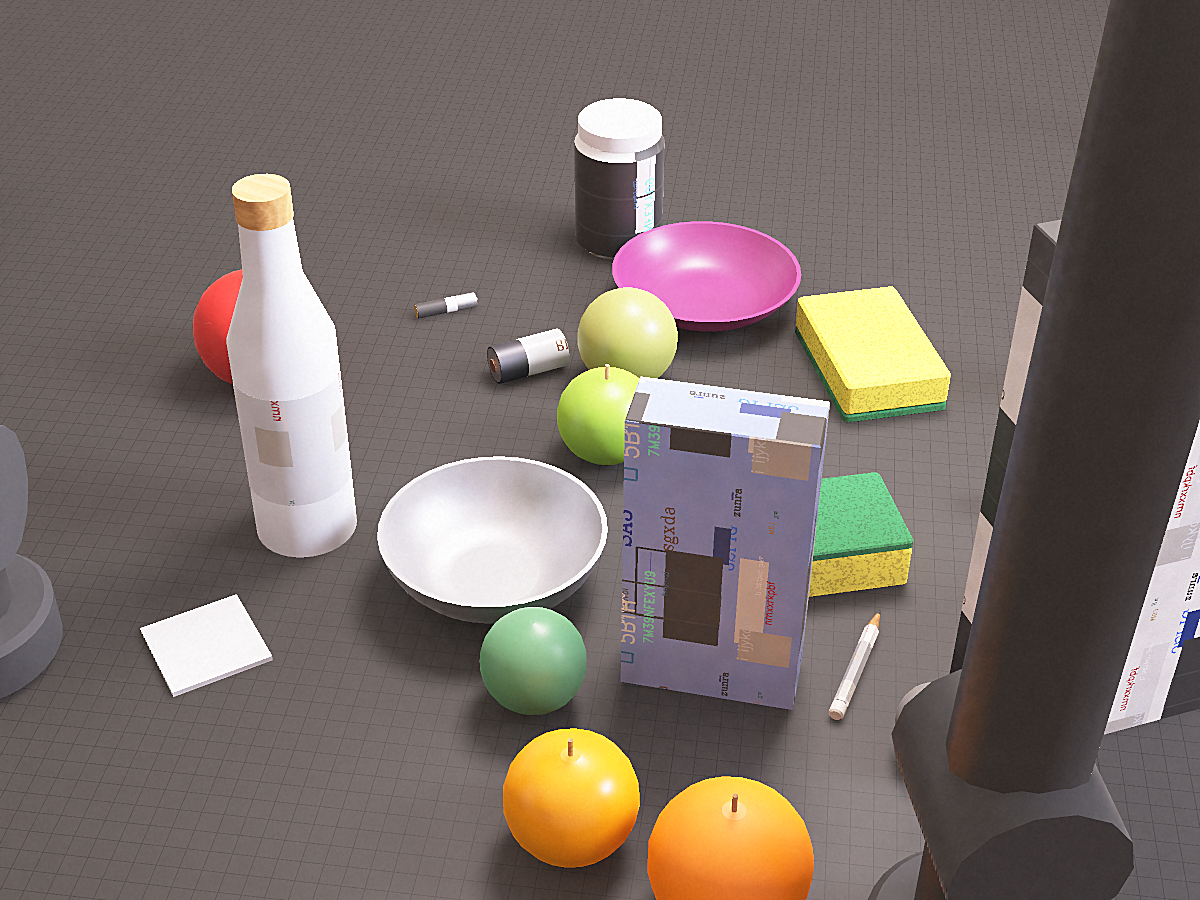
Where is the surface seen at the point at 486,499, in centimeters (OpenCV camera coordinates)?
(-6.8, 3.0, 101.0)

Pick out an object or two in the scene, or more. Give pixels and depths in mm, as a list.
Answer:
- bottle [287,383]: 917 mm
- ball [533,661]: 860 mm

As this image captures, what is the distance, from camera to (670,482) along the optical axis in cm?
82.2

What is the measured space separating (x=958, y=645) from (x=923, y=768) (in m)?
0.209

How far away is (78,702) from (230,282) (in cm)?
31.3

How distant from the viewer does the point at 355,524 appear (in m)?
1.015

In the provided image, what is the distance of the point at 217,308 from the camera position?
108.2cm

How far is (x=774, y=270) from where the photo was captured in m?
1.216

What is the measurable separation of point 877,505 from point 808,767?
0.181m

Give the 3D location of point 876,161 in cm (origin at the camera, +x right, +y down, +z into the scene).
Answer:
(22.7, -23.7, 137.9)

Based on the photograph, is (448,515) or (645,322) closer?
(448,515)

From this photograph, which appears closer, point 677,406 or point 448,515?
point 677,406

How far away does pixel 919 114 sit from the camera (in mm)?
1445

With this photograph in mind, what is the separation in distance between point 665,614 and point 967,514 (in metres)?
0.248

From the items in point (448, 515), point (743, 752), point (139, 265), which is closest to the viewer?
point (743, 752)

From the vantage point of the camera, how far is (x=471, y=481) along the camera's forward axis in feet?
3.304

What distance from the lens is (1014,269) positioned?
1.249 metres

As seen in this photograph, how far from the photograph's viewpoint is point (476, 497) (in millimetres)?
1009
